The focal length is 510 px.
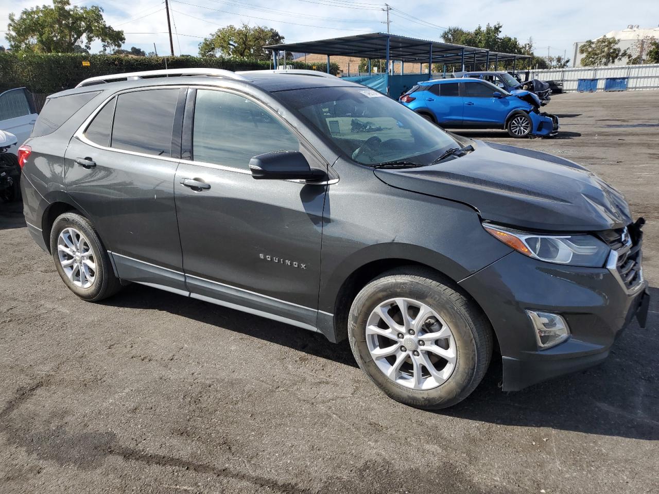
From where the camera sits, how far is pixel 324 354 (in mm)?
3463

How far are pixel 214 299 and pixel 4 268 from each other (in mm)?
3176

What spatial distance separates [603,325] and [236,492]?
1.90 metres

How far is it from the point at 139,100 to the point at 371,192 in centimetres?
209

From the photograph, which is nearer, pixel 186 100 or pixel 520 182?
pixel 520 182

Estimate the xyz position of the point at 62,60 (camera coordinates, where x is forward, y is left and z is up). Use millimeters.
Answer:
(30359, 15939, 11122)

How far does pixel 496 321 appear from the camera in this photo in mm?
2480

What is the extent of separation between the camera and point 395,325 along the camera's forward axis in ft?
9.07

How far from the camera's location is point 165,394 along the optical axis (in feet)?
9.98

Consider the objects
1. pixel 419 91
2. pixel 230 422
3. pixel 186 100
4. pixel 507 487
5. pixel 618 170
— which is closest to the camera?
pixel 507 487

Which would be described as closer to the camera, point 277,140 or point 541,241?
point 541,241

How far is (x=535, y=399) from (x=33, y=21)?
70.1 meters

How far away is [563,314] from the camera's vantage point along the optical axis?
2.40m

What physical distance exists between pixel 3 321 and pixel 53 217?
3.11 feet

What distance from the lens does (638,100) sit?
29.2 m

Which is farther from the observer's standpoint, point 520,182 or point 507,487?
point 520,182

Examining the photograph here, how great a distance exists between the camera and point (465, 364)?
2584mm

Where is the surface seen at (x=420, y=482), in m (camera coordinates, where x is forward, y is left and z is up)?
(2.31, -0.41, -1.07)

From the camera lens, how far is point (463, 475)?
234 cm

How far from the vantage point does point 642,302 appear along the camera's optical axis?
2768 millimetres

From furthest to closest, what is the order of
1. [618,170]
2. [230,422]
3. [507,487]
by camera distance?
[618,170] > [230,422] > [507,487]

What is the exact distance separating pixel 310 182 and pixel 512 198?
1.10m

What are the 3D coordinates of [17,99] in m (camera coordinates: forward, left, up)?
(9.77, 5.98, 2.84)
